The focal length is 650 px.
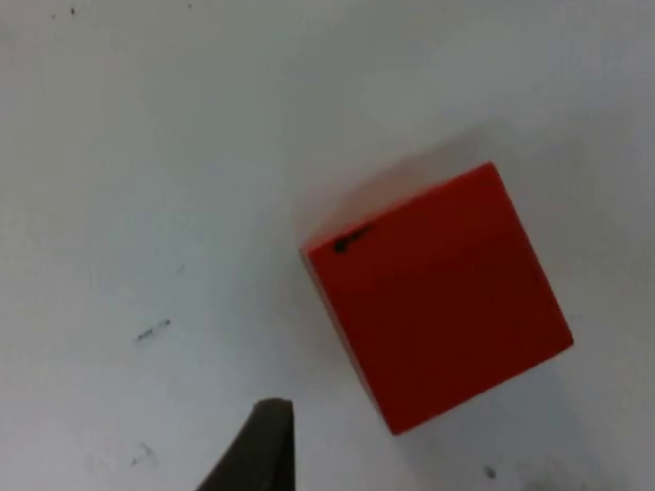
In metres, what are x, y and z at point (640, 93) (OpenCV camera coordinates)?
(0.100, -0.049, 0.214)

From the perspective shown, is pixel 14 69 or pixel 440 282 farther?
pixel 14 69

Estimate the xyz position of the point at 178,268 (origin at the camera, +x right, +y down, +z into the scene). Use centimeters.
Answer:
(-4.6, 0.7, 20.0)

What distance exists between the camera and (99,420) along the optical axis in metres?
0.198

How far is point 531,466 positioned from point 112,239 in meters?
0.150

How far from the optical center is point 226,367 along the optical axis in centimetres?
20.1

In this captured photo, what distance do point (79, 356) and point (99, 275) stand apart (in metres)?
0.025

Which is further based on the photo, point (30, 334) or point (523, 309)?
point (30, 334)

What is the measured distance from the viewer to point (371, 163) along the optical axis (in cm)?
20.6

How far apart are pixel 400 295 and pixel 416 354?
0.048ft

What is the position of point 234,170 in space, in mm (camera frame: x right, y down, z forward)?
(-29, -23, 202)

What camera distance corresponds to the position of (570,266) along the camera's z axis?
21.2 cm

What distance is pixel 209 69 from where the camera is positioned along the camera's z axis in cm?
20.1

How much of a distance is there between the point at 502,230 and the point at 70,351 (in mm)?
130

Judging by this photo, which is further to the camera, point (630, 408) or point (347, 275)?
point (630, 408)

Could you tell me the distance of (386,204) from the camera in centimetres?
20.6

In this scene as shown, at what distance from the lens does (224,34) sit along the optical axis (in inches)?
7.93

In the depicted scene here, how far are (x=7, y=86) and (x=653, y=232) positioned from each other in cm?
20.4

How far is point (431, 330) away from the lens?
15.6 centimetres

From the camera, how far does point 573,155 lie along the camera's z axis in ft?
0.696
